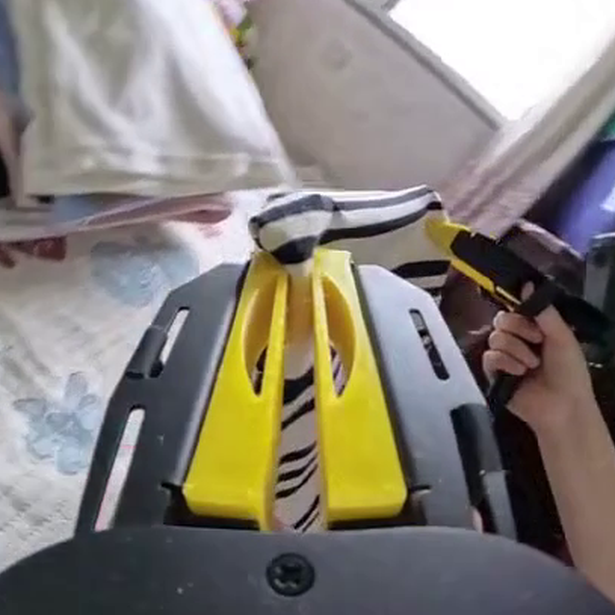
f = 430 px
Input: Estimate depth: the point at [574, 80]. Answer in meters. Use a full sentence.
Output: The point at [574, 80] sits 1.244 m from the camera.
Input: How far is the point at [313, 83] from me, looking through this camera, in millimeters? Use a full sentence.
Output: The point at [313, 83] lies at roughly 1727 mm from the camera.
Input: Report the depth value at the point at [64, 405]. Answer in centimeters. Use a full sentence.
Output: The depth of the point at [64, 405] is 35.2 cm.
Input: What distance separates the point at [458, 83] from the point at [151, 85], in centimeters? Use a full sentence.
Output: The distance from the point at [458, 83] to the point at [151, 85] is 157.9 cm.
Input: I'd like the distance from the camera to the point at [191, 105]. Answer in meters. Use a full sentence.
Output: The point at [191, 105] has a depth from the camera of 0.448 m.
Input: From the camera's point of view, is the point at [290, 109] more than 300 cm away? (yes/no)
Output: no
